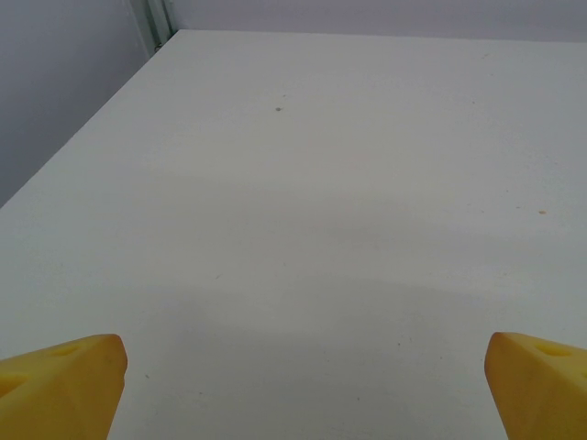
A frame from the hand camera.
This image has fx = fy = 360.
[request] Please compare the surface at (423, 180) and the surface at (527, 412) and say which is nearer to the camera.
[reply] surface at (527, 412)
[request] Please compare the surface at (191, 99) and the surface at (484, 335) and say which is nearer to the camera.
[reply] surface at (484, 335)
[request] Depth estimate for the surface at (270, 143), please. Measure in cm.
[reply] 23.6
[request] Say the depth of the surface at (41, 179). Measure in cm.
[reply] 22.0
